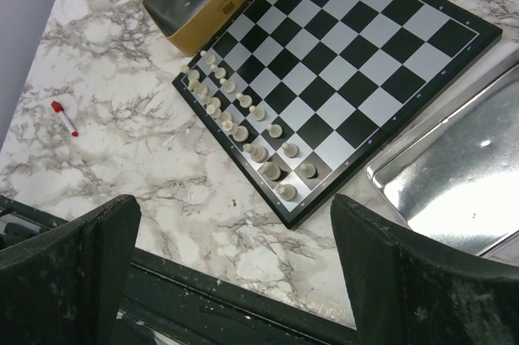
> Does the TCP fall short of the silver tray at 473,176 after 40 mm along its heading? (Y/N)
Y.
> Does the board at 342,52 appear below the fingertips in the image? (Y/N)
N.
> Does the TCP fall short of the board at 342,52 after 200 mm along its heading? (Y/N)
Y.
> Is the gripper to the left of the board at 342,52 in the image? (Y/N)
Y.
